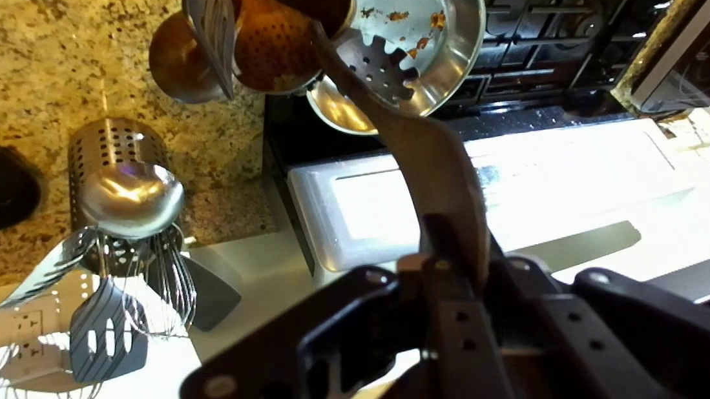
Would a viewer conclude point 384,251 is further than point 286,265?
No

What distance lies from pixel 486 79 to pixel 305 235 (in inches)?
17.47

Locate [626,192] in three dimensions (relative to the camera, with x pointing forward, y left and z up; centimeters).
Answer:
(82.1, -47.8, 1.2)

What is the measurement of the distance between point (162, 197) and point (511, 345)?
1.386ft

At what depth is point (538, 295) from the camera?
10.7 centimetres

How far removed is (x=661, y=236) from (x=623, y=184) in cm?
19.4

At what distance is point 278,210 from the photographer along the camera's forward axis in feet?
2.602

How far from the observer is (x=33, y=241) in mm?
688

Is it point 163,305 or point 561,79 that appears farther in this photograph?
point 561,79

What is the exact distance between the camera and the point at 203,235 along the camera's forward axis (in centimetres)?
75.1

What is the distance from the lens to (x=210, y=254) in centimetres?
73.3

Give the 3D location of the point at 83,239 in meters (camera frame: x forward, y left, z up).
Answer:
(0.471, 0.265, -0.040)

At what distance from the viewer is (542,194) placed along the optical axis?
2.540 feet

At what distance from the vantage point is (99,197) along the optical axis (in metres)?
0.454

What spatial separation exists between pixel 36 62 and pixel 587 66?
90.6 centimetres

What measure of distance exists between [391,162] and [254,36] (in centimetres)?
37.6

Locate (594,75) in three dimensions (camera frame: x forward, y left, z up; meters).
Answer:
(0.952, -0.485, 0.252)

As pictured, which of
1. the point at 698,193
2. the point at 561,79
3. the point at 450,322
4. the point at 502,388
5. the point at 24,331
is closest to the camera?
the point at 502,388

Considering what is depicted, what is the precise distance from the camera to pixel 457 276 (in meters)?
0.122

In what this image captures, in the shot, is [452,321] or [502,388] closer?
[502,388]

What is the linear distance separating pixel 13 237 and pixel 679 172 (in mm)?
1124

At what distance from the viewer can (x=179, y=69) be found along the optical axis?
390 millimetres

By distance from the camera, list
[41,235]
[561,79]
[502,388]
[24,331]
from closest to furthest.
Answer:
[502,388] → [24,331] → [41,235] → [561,79]
